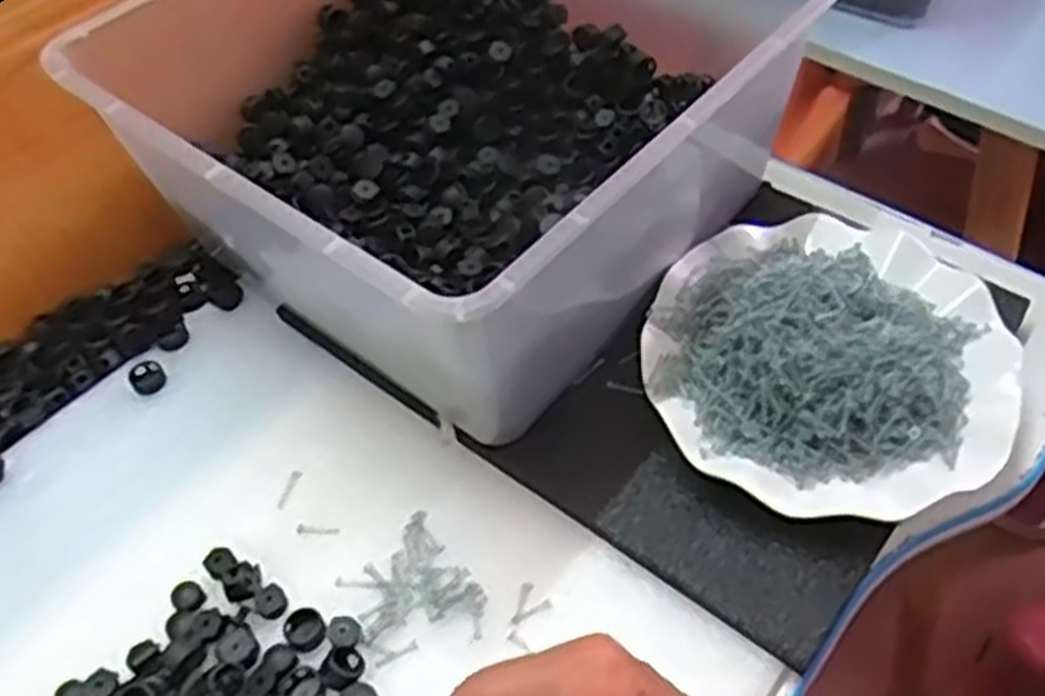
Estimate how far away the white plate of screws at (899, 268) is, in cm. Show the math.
Endpoints: (641, 368), (1022, 368)
Real size: about 19.1 cm
Size in pixels = 1022 - 641 = 381 px
Focal length: about 990 px
Depth = focal length * real size / size in pixels = 990 * 19.1 / 381 = 49.6 cm
